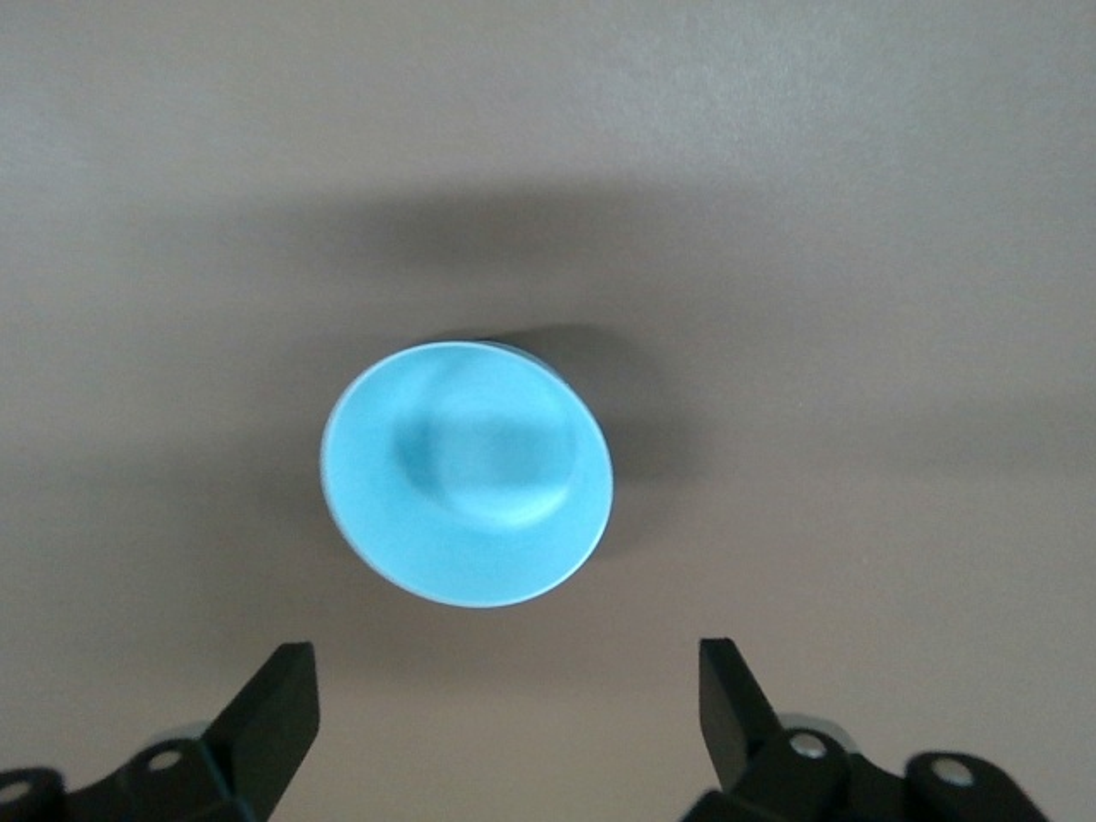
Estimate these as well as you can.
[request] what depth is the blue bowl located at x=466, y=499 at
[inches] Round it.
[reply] 12 in or so.
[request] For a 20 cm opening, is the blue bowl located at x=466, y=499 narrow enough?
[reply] yes
